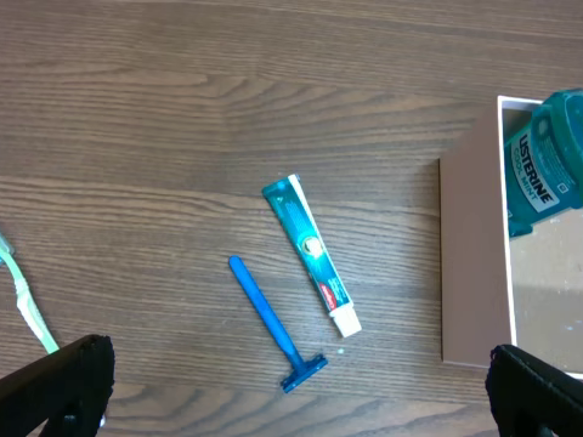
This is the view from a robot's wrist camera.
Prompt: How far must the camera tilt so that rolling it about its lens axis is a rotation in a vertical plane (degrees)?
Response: 73 degrees

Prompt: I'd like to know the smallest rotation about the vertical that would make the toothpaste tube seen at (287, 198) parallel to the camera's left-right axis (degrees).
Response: 63 degrees

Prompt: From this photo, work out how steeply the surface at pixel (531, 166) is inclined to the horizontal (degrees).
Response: 85 degrees

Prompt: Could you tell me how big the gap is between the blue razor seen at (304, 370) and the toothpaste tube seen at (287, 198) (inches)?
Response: 1 inch

